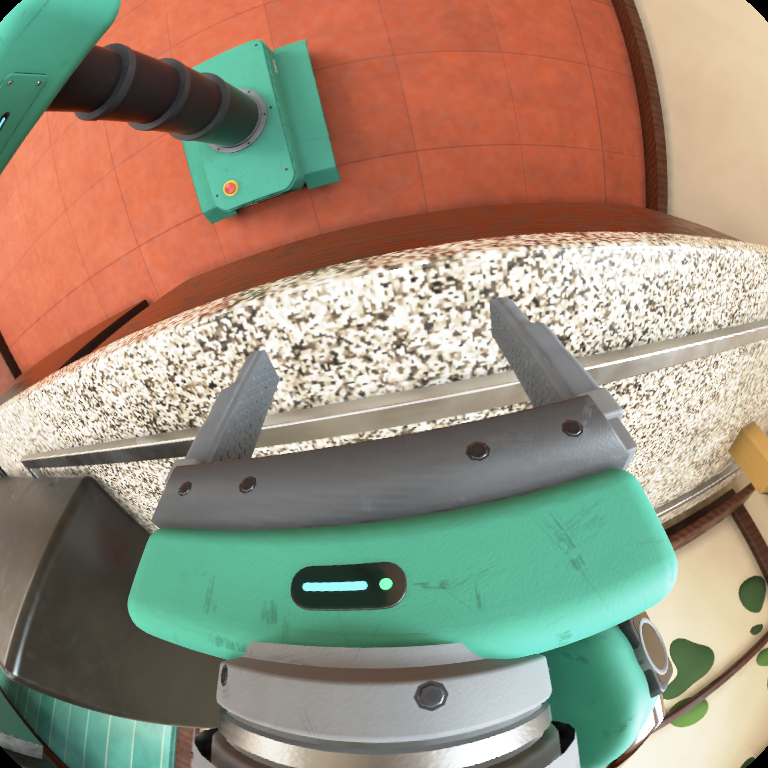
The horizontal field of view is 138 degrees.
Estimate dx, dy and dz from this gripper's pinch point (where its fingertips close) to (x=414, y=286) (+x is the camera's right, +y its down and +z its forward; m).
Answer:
(0.024, -0.045, 0.058)

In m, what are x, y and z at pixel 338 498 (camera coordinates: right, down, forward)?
(-0.009, 0.022, 0.058)

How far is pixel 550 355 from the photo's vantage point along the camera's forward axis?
0.095 metres

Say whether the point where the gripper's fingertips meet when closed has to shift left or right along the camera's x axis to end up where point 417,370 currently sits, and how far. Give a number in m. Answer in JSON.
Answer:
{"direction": "right", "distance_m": 0.029}

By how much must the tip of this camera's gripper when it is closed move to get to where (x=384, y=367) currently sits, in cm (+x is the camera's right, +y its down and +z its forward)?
(0.4, 0.8, 9.4)

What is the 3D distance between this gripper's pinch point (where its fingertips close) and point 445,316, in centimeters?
9.0

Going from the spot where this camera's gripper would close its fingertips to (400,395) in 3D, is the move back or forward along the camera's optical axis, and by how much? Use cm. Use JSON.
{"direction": "forward", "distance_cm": 10.1}

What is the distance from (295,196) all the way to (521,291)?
3.288ft

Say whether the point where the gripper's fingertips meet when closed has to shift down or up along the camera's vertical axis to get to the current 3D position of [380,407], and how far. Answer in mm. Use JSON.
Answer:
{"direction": "down", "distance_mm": 39}

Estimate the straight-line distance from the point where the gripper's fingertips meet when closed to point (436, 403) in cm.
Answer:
11.0

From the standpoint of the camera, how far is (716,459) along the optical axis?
1.312 feet

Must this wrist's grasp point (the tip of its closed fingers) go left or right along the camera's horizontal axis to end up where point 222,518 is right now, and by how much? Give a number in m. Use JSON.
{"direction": "left", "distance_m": 0.032}

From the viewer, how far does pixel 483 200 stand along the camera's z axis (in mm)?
954

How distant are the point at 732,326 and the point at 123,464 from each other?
2.655ft

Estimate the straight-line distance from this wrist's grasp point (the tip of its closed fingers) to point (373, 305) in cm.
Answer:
7.3

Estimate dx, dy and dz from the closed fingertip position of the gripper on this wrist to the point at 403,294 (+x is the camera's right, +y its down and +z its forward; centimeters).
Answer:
(1.7, -4.0, 6.1)

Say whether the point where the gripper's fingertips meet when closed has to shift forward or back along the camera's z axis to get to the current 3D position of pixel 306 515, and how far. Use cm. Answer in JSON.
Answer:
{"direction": "back", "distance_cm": 9.5}

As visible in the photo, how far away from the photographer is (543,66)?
2.034 ft

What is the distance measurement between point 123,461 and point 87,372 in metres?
0.117

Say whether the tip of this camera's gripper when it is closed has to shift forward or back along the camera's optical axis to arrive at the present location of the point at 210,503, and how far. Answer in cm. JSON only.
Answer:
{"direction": "back", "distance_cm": 8.9}
